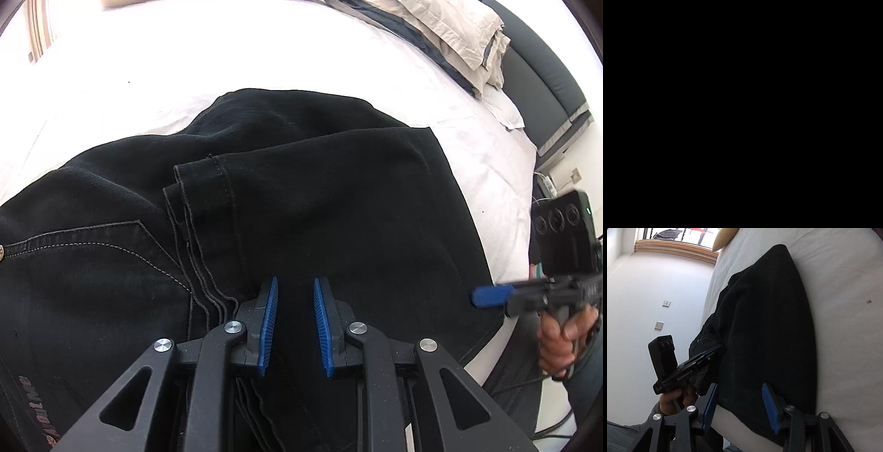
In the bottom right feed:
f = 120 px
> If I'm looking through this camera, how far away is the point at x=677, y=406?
Somewhere near 197 mm.
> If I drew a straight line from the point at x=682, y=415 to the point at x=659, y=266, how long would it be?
Around 2351 mm.
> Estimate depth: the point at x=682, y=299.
Close to 1427 mm.
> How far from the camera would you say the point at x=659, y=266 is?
I'd estimate 1406 mm.
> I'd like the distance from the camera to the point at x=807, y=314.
Estimated at 99 mm.
